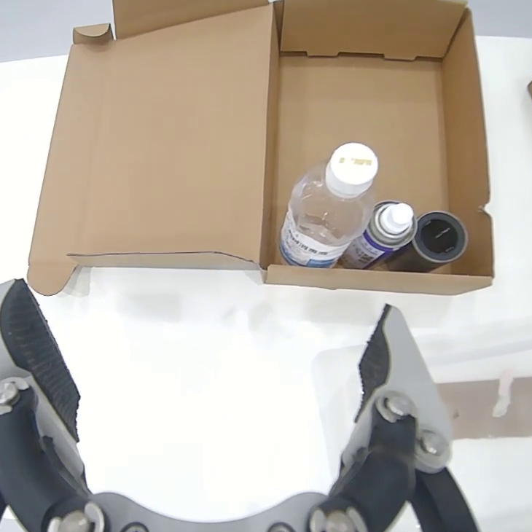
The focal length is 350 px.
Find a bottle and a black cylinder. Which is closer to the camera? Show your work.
Bottle: pixel (330, 207), depth ≈ 24.6 cm
Black cylinder: pixel (440, 239), depth ≈ 33.0 cm
Comparison: 24.6 < 33.0
Answer: bottle
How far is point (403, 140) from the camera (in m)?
0.406
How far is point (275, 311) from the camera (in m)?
0.391
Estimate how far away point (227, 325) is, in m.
0.393
